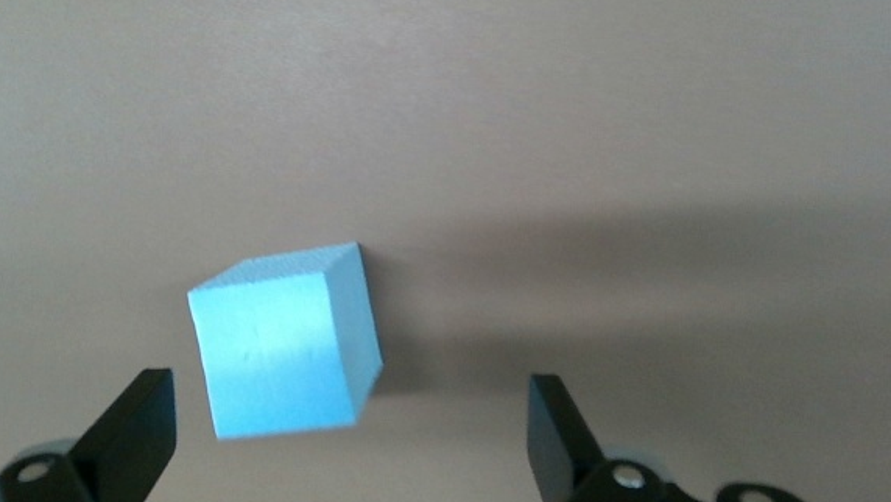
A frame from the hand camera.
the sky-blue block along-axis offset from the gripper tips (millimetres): 65
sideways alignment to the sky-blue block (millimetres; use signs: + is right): -29
